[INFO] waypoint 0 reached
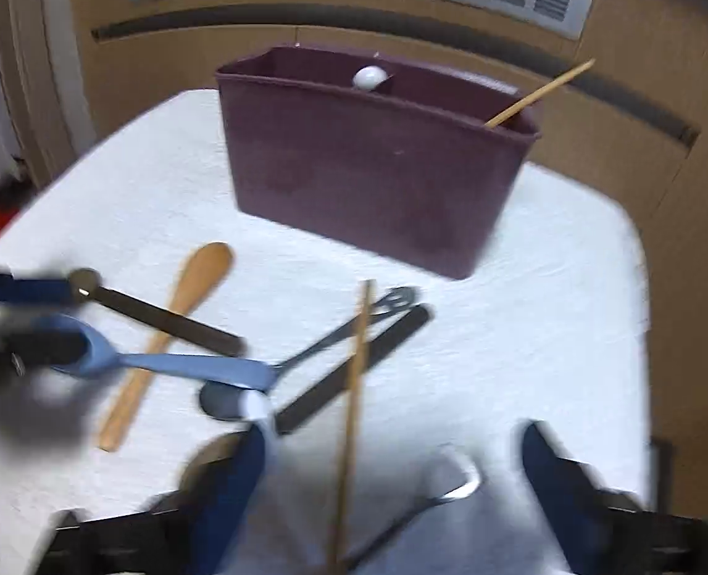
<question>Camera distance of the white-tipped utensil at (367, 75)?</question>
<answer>21.6 cm</answer>
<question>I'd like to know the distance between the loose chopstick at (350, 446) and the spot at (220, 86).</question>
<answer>21.1 cm</answer>
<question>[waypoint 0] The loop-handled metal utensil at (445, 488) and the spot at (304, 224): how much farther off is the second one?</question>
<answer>9.9 cm</answer>
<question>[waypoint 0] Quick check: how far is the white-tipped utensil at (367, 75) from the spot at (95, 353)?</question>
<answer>22.2 cm</answer>
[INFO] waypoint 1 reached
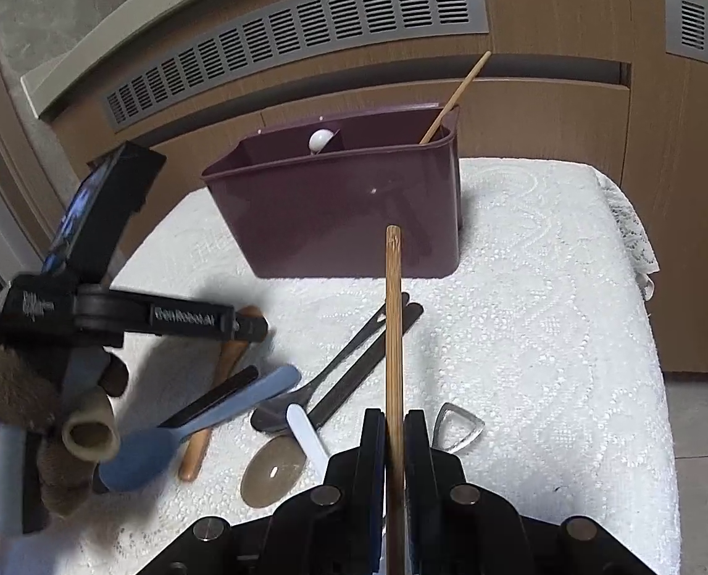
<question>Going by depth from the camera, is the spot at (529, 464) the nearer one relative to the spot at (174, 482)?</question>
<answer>yes</answer>
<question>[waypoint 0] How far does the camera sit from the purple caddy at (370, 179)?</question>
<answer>20.5 cm</answer>
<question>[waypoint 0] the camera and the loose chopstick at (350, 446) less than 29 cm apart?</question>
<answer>yes</answer>
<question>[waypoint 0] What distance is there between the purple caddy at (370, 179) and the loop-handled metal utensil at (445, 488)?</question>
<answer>16.3 cm</answer>
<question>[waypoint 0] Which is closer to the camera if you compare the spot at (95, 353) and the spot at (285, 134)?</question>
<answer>the spot at (95, 353)</answer>
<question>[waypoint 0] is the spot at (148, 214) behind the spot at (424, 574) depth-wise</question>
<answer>yes</answer>
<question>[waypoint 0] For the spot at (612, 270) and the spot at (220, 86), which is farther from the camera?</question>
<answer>the spot at (612, 270)</answer>
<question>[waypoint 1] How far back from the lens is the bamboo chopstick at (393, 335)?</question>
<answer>14.5 cm</answer>
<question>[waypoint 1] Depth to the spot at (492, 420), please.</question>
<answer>18.4 cm</answer>
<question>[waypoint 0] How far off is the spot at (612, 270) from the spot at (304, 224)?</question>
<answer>24.3 cm</answer>
